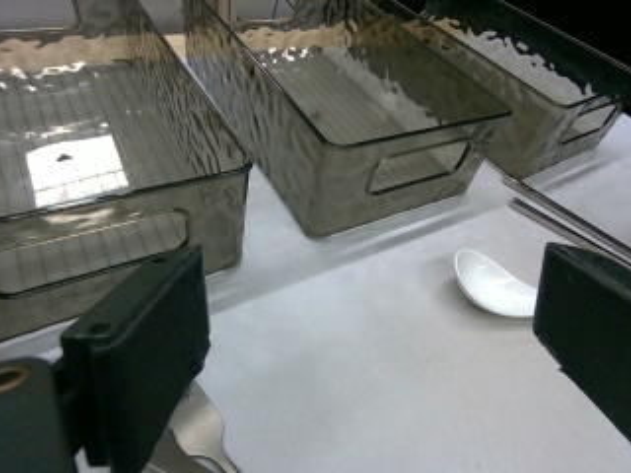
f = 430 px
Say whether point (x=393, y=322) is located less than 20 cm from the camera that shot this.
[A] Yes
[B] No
B
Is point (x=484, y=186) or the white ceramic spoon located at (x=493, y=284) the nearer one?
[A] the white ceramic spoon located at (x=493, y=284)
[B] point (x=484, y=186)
A
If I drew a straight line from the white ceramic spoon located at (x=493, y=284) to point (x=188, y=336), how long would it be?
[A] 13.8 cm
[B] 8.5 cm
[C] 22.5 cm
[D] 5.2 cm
C
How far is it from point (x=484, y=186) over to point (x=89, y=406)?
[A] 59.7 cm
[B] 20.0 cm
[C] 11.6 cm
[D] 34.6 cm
D
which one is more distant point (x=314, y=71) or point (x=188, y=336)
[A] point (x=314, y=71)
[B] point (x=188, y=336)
A
